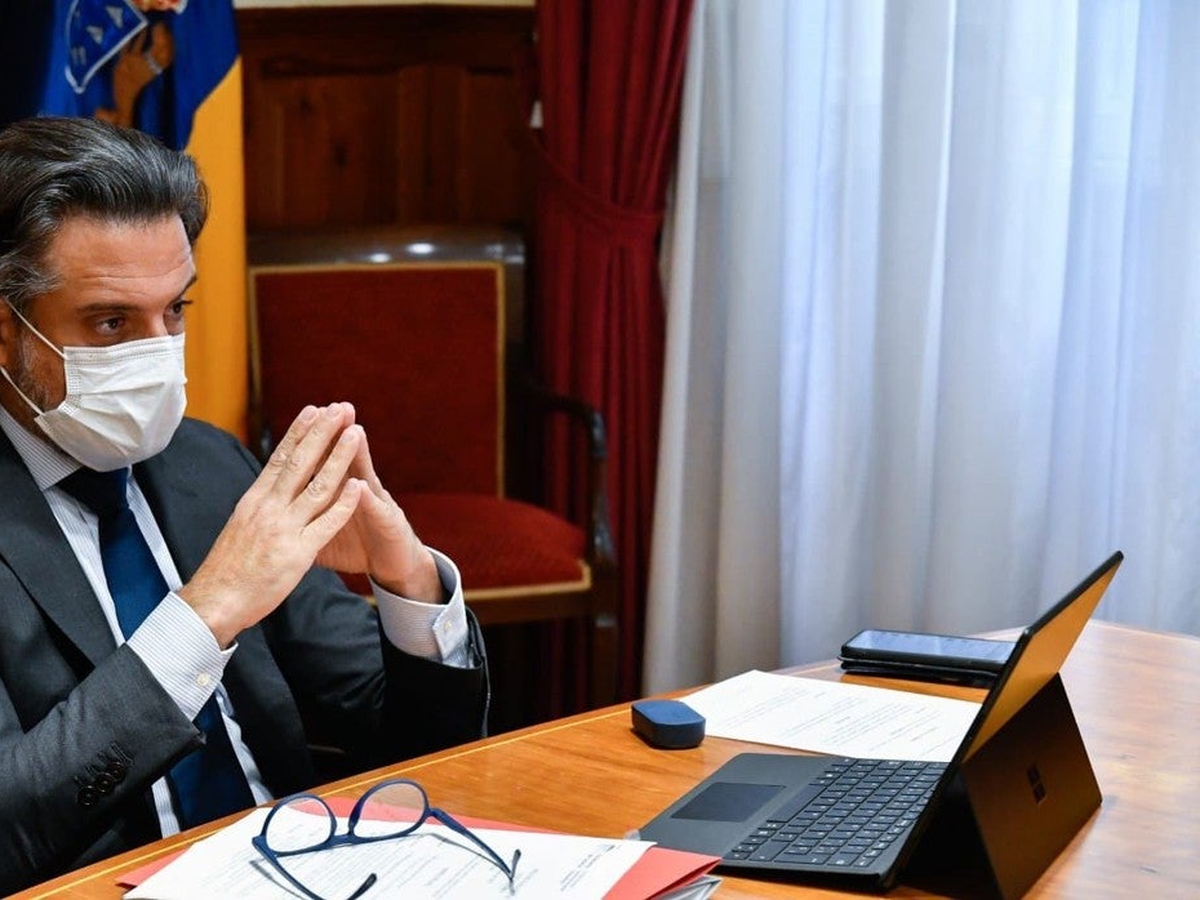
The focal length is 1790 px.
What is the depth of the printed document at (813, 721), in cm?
168.7
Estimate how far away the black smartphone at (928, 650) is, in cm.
184.6
